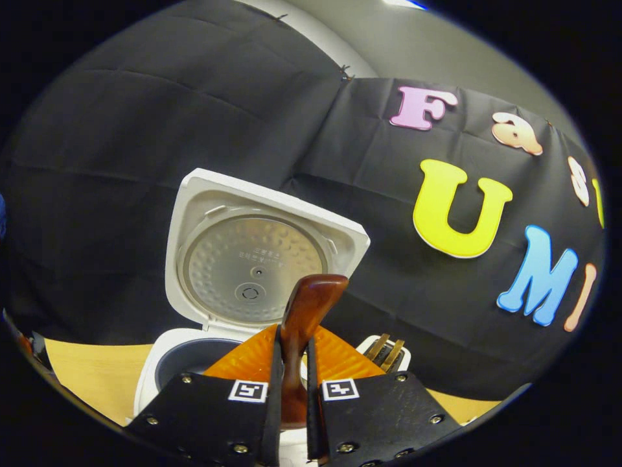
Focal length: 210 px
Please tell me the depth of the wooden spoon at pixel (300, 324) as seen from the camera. Approximately 0.097 meters.
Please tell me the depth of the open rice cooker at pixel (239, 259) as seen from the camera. Approximately 0.243 meters.
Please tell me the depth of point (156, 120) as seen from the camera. Approximately 0.405 meters.
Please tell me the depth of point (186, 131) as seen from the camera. Approximately 0.505 meters.
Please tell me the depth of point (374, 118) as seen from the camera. Approximately 0.782 meters.
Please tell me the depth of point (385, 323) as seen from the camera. Approximately 0.626 meters.
